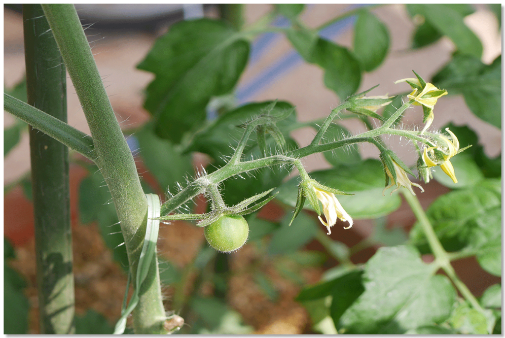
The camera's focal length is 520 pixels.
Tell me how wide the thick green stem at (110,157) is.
11 millimeters
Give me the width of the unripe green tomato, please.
13 millimeters
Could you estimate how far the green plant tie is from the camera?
163 millimeters
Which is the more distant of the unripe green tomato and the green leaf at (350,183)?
the green leaf
